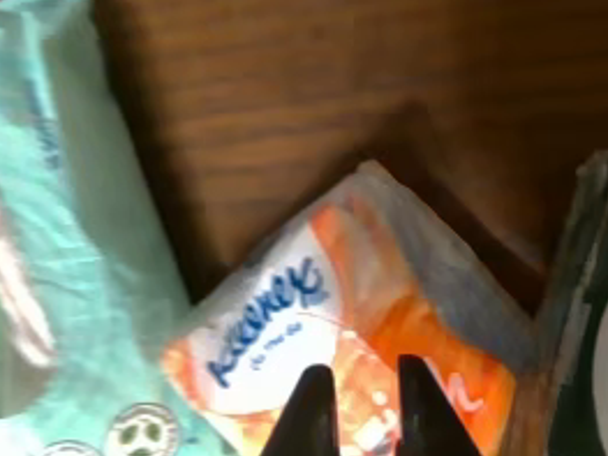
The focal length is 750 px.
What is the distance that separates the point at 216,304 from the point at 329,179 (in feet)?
0.122

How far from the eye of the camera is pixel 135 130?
0.582ft

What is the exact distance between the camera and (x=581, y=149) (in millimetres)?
147

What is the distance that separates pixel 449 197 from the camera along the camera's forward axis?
0.156 m

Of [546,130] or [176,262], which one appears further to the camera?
[176,262]

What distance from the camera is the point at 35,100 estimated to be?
153 millimetres

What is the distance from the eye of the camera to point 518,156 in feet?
0.495

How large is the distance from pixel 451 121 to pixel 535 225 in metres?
0.027

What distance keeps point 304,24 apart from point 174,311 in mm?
67

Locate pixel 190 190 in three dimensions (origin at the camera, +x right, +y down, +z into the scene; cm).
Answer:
(-2.6, -0.9, 17.4)

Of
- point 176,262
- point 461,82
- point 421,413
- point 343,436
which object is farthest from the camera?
point 176,262

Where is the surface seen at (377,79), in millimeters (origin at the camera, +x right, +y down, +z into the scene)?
(16, -32, 158)

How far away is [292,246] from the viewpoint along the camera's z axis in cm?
13.6

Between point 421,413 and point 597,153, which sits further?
point 597,153

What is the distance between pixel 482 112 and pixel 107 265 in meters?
0.082

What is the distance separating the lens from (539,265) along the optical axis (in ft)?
0.498

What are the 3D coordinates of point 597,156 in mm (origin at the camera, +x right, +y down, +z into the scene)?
(59, -14, 145)

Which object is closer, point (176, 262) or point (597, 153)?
point (597, 153)

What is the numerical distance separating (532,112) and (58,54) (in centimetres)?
10.0

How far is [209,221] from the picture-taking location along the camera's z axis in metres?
0.174

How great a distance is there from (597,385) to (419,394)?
1.61 inches

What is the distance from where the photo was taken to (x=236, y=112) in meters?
0.169

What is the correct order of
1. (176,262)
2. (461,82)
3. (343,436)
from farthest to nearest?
(176,262), (461,82), (343,436)
